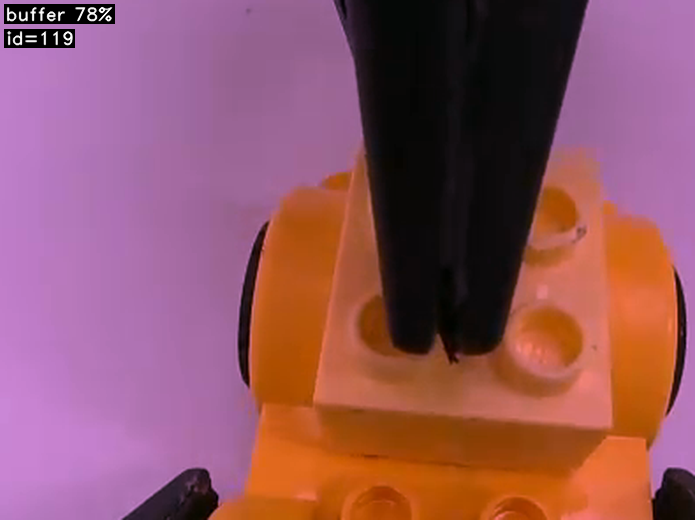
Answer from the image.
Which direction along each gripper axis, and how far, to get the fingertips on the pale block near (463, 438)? Travel 0.4 cm to the right, 2.1 cm up and 1.0 cm back.
